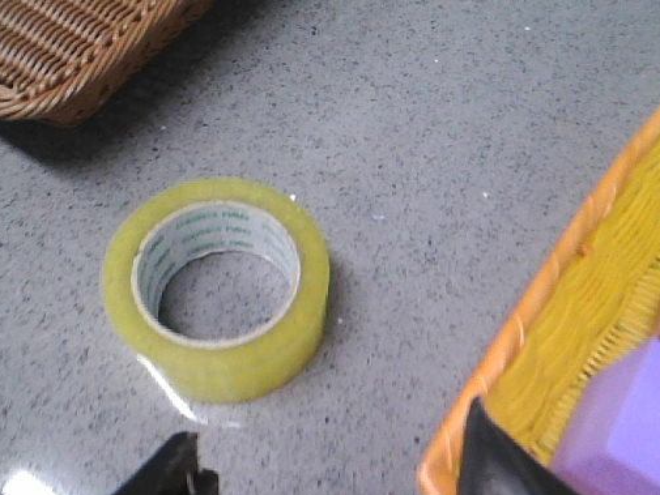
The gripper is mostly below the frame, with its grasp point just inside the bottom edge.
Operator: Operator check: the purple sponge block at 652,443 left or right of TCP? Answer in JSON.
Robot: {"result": "right"}
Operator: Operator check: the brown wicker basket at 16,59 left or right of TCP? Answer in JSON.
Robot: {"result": "left"}
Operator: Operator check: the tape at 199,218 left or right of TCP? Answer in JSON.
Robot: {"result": "left"}
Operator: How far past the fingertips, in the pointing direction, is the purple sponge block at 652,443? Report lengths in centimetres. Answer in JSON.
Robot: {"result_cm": 12.3}
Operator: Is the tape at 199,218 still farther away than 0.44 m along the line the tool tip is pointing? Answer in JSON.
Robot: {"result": false}
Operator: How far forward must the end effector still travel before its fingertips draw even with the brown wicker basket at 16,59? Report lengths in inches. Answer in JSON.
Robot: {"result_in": 13.1}
